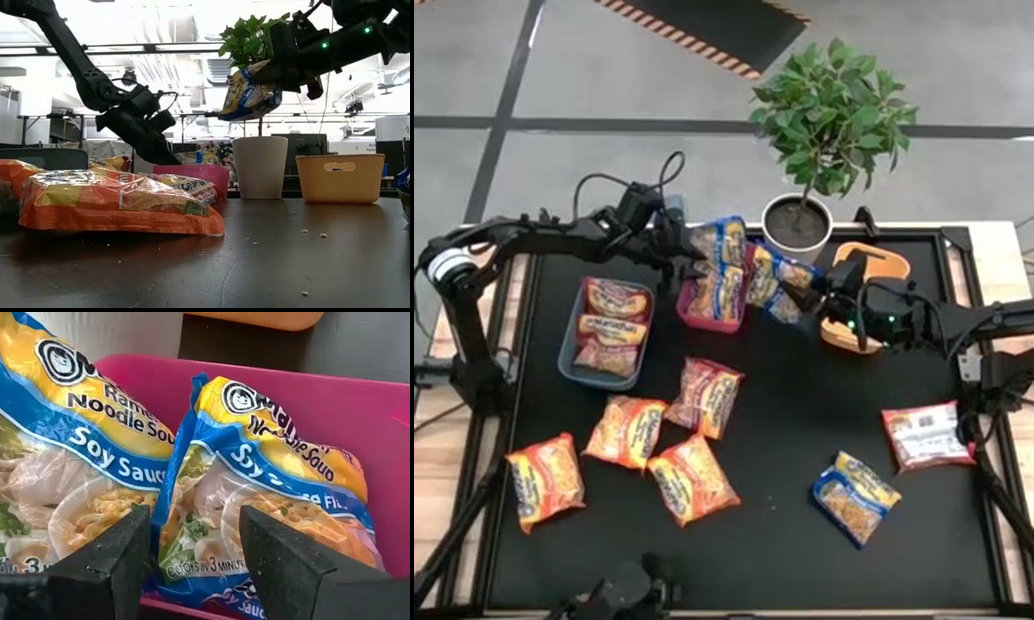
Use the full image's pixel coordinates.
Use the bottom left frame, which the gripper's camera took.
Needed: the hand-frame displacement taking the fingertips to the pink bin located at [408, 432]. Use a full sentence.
In gripper coordinates, the offset from the fingertips to the pink bin located at [408, 432] is 4.6 inches right, 0.9 inches up and 1.9 inches forward.

